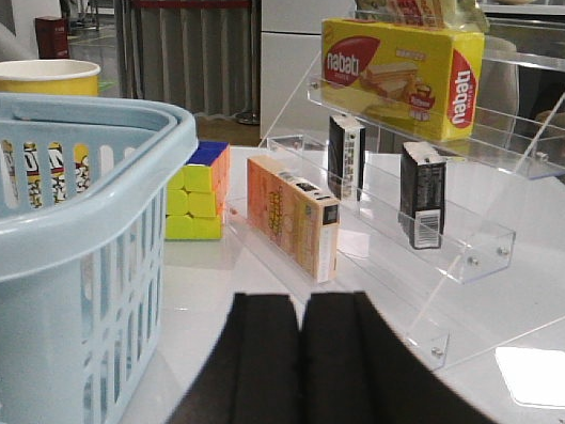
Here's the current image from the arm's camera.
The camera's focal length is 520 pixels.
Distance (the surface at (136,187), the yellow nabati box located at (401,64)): 31.3 centimetres
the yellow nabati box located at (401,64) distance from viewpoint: 47.2 centimetres
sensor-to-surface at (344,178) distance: 49.7 centimetres
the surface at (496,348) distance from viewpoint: 43.0 centimetres
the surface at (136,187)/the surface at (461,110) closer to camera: the surface at (136,187)
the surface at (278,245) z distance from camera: 55.7 centimetres
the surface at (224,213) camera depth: 62.2 centimetres
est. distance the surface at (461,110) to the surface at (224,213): 29.6 centimetres
